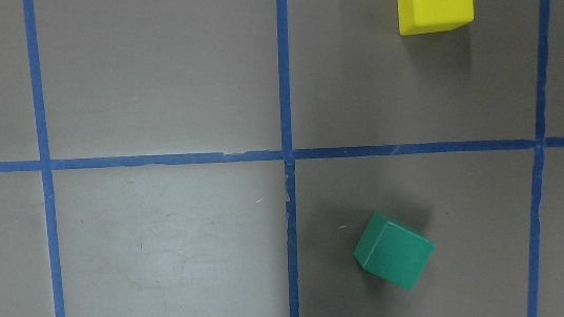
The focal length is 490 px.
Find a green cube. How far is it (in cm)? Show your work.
Location: (390, 250)
Edges: (362, 236), (423, 267)
Size in the image = √((423 − 362)² + (267 − 236)²) = 68 px
Real size ≈ 6.1 cm
Distance = focal length × real size ÷ size in the image = 490 × 6.1 ÷ 68 = 44.0 cm
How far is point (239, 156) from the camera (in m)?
0.482
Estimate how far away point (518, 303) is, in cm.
49.9
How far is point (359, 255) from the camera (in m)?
0.465
